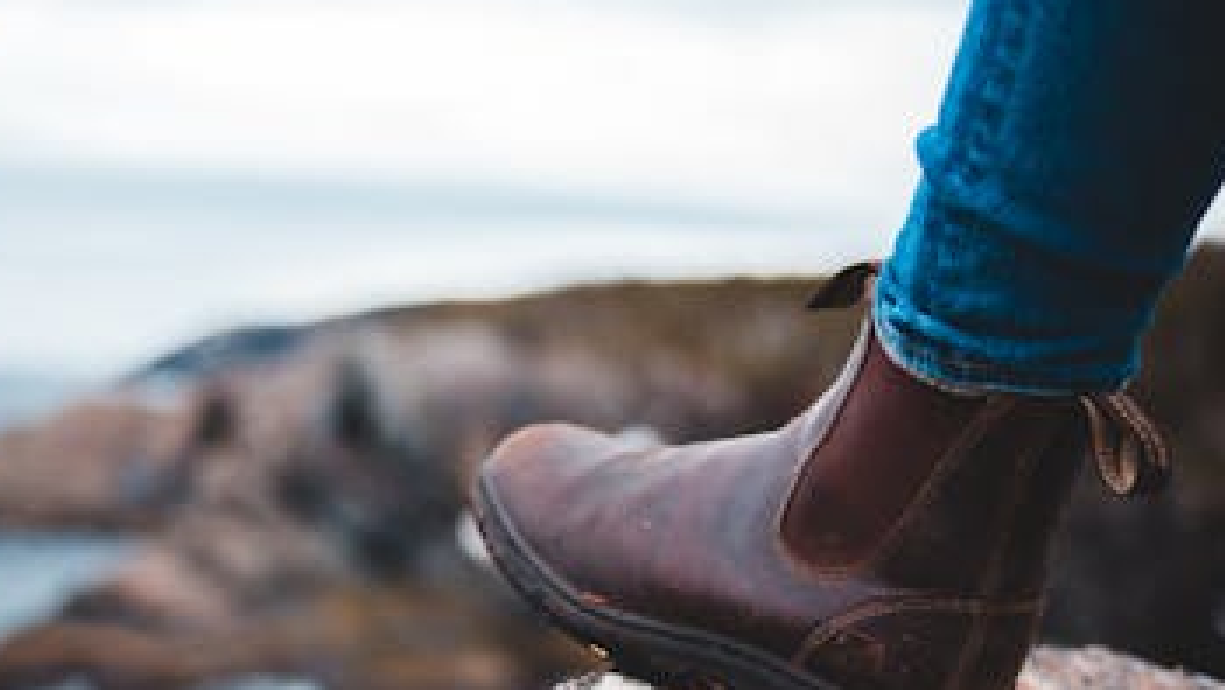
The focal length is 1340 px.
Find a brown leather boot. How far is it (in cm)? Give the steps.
Position in the image: (820, 562)
Endpoints: (491, 548), (1156, 485)
Apparent size = √((1156 - 491)² + (548 - 485)²) = 668 px
True size ≈ 32.8 cm
Distance = focal length × true size / apparent size = 1340 × 32.8 / 668 = 65.8 cm
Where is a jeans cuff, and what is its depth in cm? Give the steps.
Position in the image: (992, 362)
Endpoints: (876, 337), (1125, 383)
Apparent size = √((1125 - 876)² + (383 - 337)²) = 253 px
True size ≈ 10.8 cm
Distance = focal length × true size / apparent size = 1340 × 10.8 / 253 = 57.2 cm
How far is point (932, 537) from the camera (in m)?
0.64
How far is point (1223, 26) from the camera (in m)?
0.48
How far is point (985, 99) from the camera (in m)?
0.52
